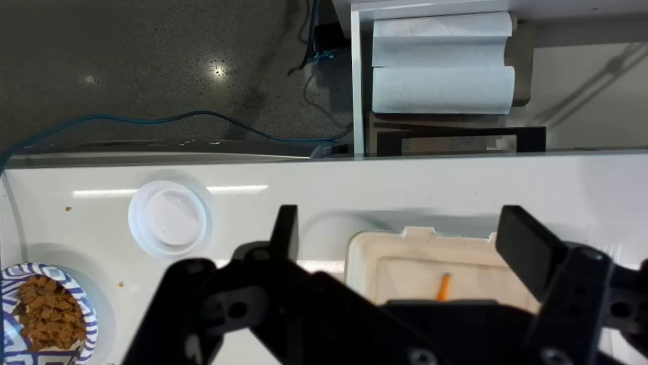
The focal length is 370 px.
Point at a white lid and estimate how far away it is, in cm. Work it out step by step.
Location: (169, 223)
Opposite edges: (129, 228), (207, 208)
Apparent size = √((207 − 129)² + (228 − 208)²) = 81 px
Physical size ≈ 9.6 cm
Distance = focal length × physical size / apparent size = 370 × 9.6 / 81 = 43.9 cm
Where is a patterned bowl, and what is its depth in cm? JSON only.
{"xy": [50, 309], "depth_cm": 47.0}
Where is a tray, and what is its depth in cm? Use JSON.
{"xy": [399, 279], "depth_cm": 41.3}
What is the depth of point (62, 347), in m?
0.48
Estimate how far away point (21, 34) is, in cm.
144.9
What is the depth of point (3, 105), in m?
1.50
